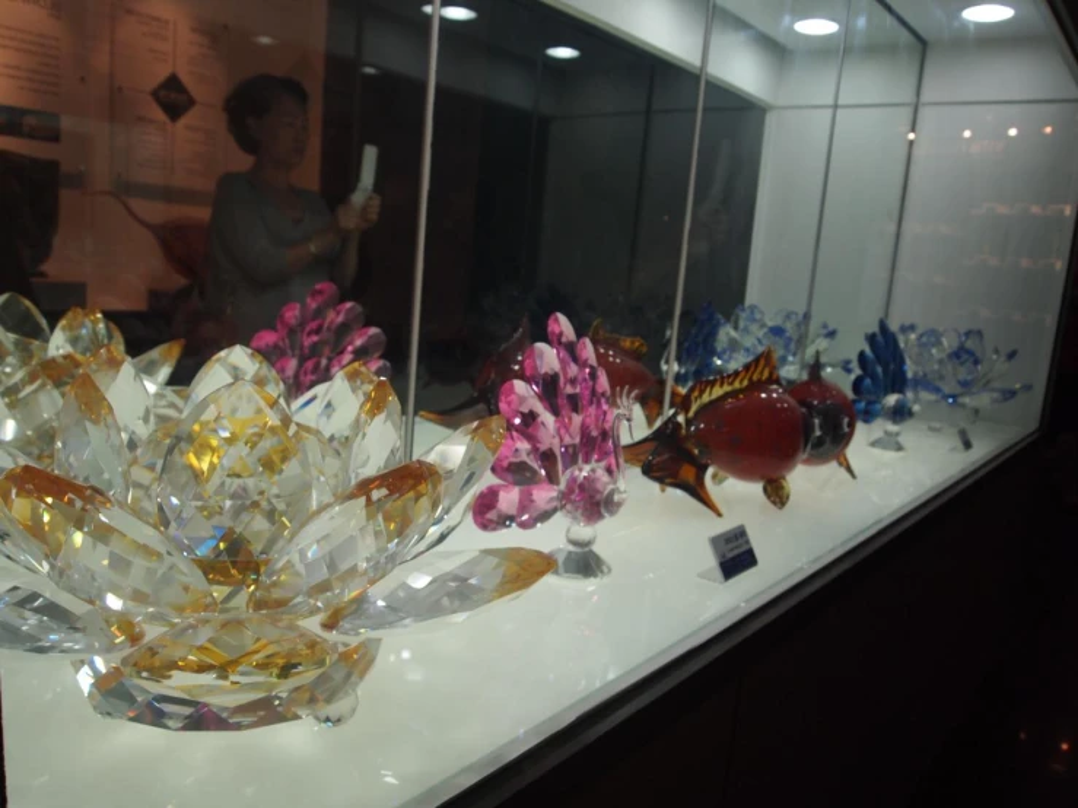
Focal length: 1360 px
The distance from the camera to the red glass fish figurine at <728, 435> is 131 centimetres.
